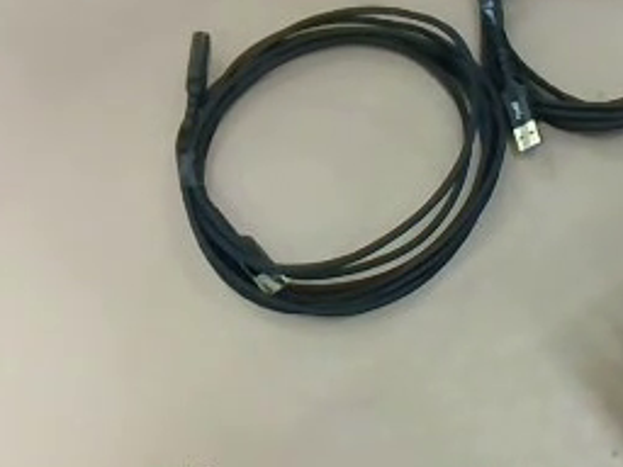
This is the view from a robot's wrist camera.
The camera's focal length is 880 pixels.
Relative to the camera, the point at (543,373) sits at a depth of 38 centimeters.
The scene depth at the point at (621,412) is 37 centimeters.
The point at (100,453) lies at a distance from the point at (422,227) of about 19 centimeters.
The actual distance between the point at (543,373) and the point at (227,149) is close to 20 centimeters.
